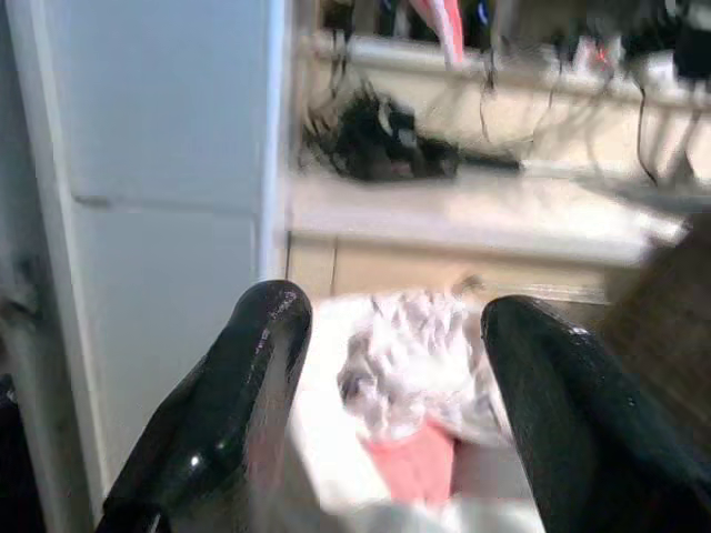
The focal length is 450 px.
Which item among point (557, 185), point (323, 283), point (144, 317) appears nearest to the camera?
point (144, 317)

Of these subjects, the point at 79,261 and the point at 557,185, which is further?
the point at 557,185

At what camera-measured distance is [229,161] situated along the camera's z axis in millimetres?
288

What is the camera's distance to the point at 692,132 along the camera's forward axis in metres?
0.904

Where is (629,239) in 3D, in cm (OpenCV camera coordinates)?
(37.8, -3.8, 63.2)

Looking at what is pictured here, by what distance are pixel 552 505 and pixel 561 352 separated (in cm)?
2.4

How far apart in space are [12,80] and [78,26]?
45mm

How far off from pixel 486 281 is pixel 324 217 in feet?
0.791

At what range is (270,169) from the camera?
0.295 meters

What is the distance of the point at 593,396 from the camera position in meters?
0.064

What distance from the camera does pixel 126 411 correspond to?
1.175ft

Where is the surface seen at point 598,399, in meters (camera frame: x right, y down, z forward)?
(0.033, 0.019, 0.063)

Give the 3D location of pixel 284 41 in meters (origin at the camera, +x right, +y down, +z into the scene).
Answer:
(-0.044, -0.133, 0.266)

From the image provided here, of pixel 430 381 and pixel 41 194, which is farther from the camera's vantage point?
pixel 430 381

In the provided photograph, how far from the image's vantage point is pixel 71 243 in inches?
11.32

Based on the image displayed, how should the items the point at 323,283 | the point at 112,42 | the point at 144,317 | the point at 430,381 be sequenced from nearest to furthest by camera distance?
the point at 112,42 < the point at 144,317 < the point at 430,381 < the point at 323,283

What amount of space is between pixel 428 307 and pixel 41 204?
14.84 inches

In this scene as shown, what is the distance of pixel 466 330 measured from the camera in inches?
19.95

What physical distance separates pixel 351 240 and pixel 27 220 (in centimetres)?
36.9

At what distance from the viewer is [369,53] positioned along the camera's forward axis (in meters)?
0.840

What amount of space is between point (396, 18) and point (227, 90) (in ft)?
2.353

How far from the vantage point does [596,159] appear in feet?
3.102

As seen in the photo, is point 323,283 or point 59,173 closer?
point 59,173
